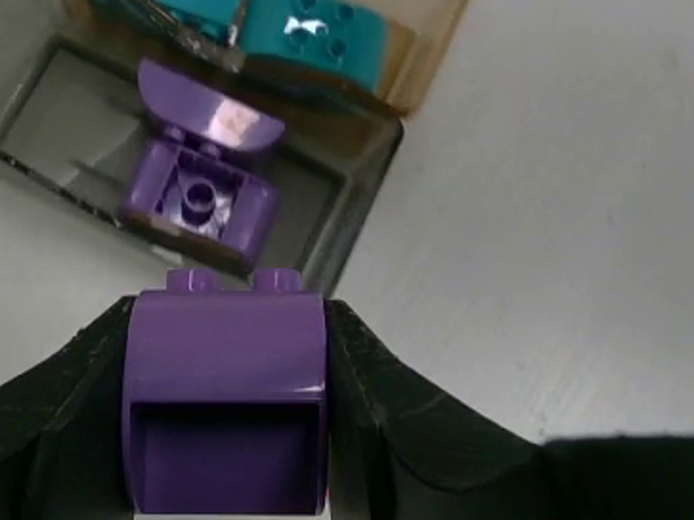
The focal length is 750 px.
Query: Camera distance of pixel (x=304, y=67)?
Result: about 29.2 cm
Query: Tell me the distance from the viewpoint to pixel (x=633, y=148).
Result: about 37.6 cm
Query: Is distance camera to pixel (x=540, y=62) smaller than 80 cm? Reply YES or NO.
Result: YES
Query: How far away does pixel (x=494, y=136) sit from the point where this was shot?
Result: about 35.9 cm
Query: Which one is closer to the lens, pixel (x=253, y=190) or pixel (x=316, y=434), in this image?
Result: pixel (x=316, y=434)
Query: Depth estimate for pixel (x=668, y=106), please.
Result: about 38.4 cm
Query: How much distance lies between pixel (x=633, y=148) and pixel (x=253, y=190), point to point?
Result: about 19.2 cm
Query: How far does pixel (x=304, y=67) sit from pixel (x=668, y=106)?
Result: about 19.7 cm
